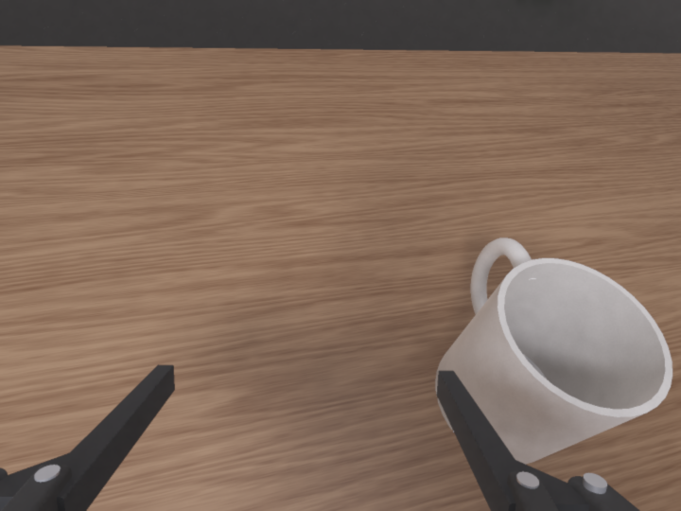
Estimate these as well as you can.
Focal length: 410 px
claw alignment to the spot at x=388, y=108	68mm right, 139mm up
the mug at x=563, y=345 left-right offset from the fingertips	145mm right
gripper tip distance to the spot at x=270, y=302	132mm
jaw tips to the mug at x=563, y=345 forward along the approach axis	89mm
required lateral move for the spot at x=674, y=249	Right
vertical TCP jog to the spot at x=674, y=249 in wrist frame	7mm up
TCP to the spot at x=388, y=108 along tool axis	321mm
